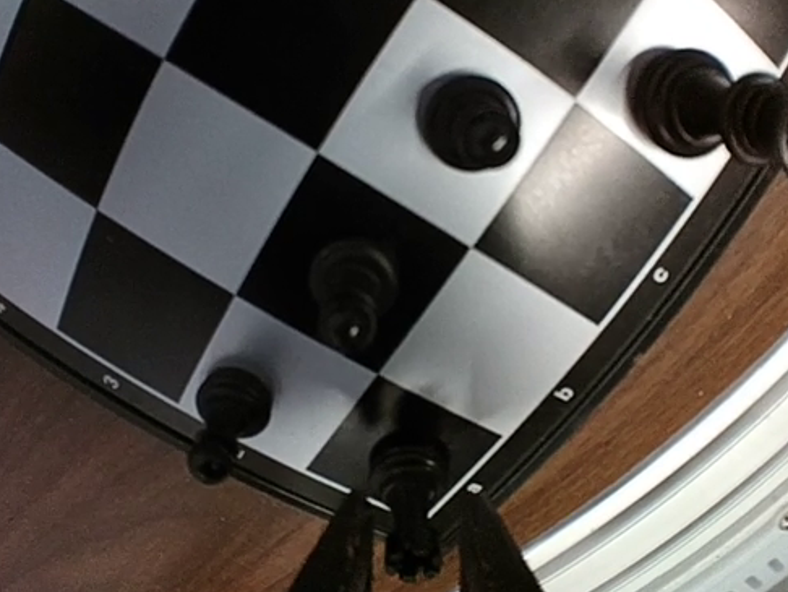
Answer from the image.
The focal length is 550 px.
**Does pointing the jaws straight at the small glossy black pawn @ x=232, y=399 require an upward or a downward shift in the gripper camera image?**
Up

**how far till the fingertips are even with the small glossy black pawn @ x=232, y=399**
Approx. 1.3 cm

**What lateral offset separates the small glossy black pawn @ x=232, y=399 from the gripper's fingertips?**
Left 3.6 cm

